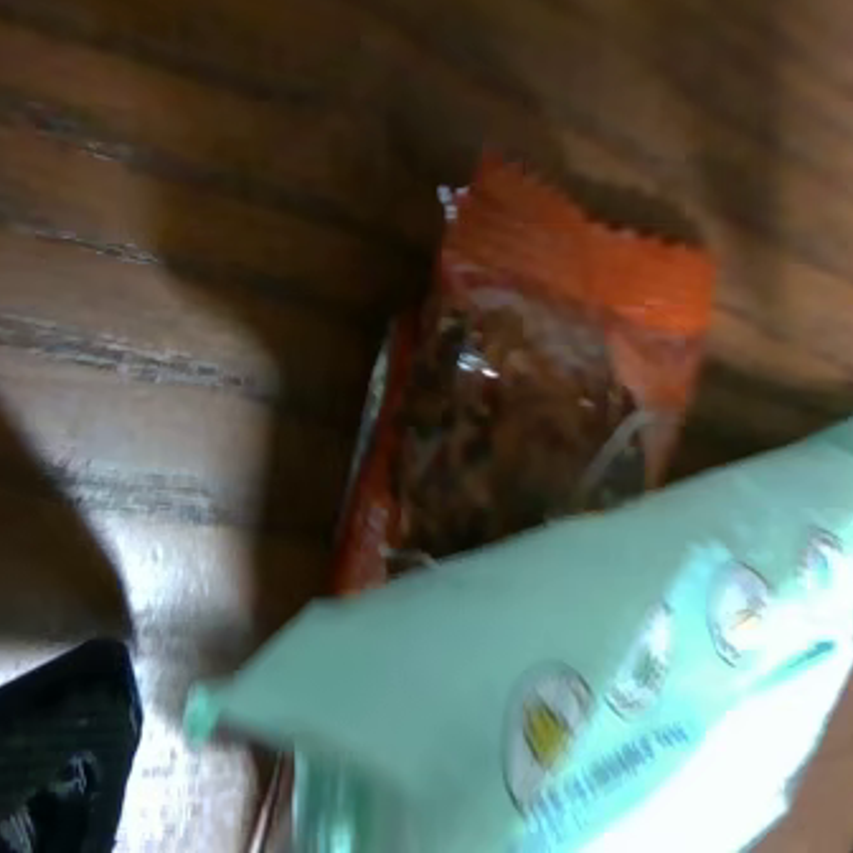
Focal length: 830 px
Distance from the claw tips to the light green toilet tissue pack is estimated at 1.7 centimetres.
